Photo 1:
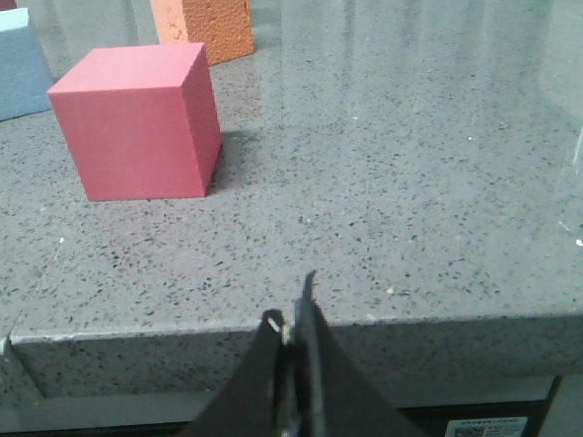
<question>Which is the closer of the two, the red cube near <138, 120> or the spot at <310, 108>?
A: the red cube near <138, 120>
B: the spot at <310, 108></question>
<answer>A: the red cube near <138, 120></answer>
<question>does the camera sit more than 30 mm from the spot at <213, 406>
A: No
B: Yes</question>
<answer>B: Yes</answer>
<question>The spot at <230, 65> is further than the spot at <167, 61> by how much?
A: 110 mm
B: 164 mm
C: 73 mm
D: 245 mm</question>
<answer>B: 164 mm</answer>
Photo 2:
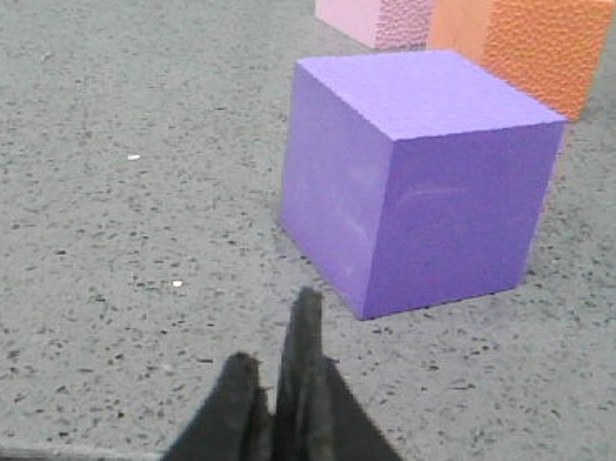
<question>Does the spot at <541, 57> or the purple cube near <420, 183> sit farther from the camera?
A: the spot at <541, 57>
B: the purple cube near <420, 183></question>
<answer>A: the spot at <541, 57></answer>
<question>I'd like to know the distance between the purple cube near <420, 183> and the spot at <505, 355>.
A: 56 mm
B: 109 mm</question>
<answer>A: 56 mm</answer>
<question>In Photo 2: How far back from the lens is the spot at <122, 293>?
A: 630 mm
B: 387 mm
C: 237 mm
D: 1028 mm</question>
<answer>C: 237 mm</answer>
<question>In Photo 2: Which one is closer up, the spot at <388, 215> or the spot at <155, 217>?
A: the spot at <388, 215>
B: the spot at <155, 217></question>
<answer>A: the spot at <388, 215></answer>
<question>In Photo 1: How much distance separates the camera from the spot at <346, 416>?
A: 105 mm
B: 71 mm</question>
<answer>B: 71 mm</answer>
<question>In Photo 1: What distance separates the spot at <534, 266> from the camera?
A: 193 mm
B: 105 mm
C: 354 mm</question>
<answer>A: 193 mm</answer>
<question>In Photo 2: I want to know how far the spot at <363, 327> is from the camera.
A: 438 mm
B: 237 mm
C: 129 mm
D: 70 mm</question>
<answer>B: 237 mm</answer>
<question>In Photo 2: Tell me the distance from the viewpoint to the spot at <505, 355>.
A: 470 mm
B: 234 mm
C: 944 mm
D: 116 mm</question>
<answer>B: 234 mm</answer>
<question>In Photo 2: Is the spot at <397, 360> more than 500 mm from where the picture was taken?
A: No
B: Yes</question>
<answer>A: No</answer>
